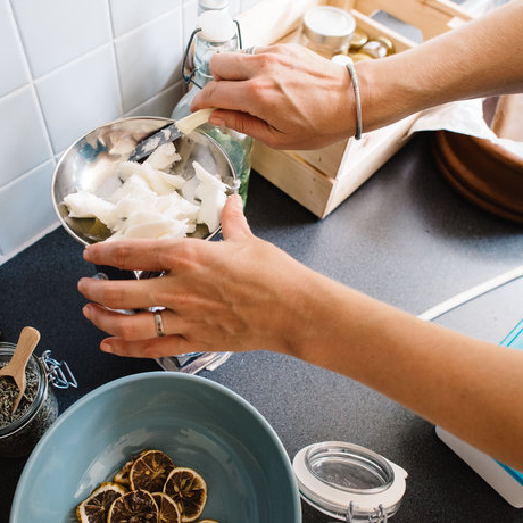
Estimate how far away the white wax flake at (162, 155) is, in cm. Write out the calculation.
Edge pixels: (149, 166), (173, 143)
Real size ≈ 3.7 cm
Size in pixels = √((173 − 149)² + (166 − 143)²) = 33 px
Focal length ≈ 460 px
Distance = focal length × real size ÷ size in pixels = 460 × 3.7 ÷ 33 = 51.6 cm
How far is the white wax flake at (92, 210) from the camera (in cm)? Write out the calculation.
Edge pixels: (63, 200), (115, 215)
Real size ≈ 5.4 cm
Size in pixels = √((115 − 63)² + (215 − 200)²) = 54 px
Distance = focal length × real size ÷ size in pixels = 460 × 5.4 ÷ 54 = 46.0 cm
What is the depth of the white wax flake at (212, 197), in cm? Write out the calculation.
Edge pixels: (193, 162), (212, 232)
Real size ≈ 7.2 cm
Size in pixels = √((212 − 193)² + (232 − 162)²) = 73 px
Distance = focal length × real size ÷ size in pixels = 460 × 7.2 ÷ 73 = 45.4 cm
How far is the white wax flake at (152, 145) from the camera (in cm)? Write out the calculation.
Edge pixels: (145, 151), (160, 137)
Real size ≈ 2.3 cm
Size in pixels = √((160 − 145)² + (151 − 137)²) = 21 px
Distance = focal length × real size ÷ size in pixels = 460 × 2.3 ÷ 21 = 50.4 cm
